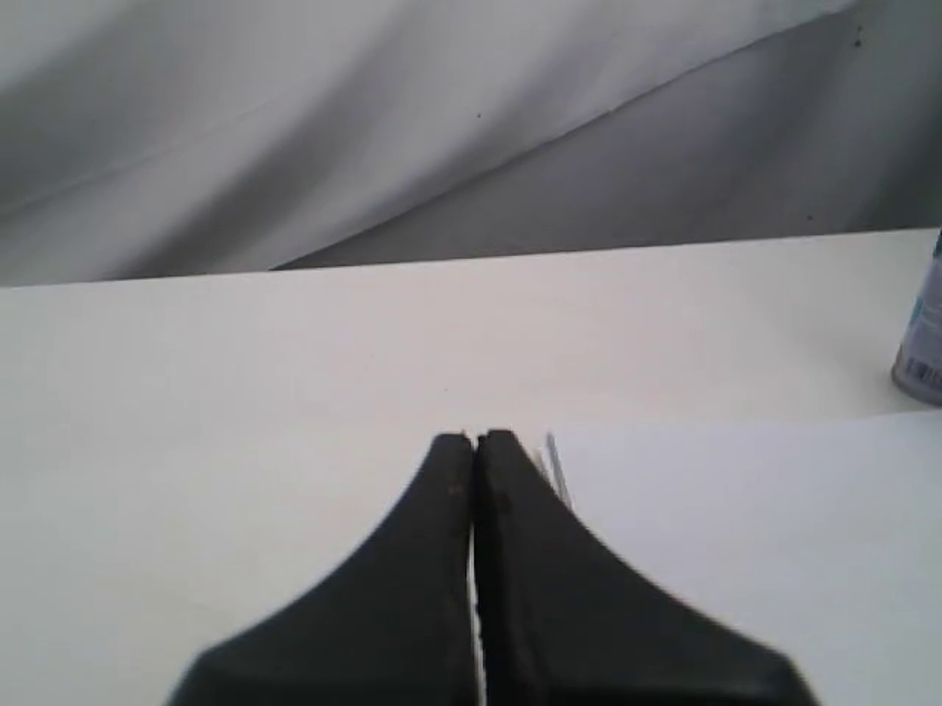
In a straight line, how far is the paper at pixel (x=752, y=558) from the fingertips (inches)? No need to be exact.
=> 13 inches
